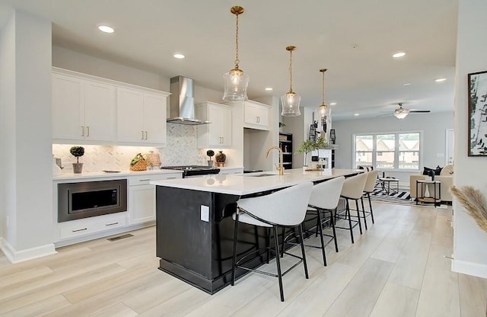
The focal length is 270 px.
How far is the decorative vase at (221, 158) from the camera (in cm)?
605.5
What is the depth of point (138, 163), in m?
4.37
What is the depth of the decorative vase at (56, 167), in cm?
328.5
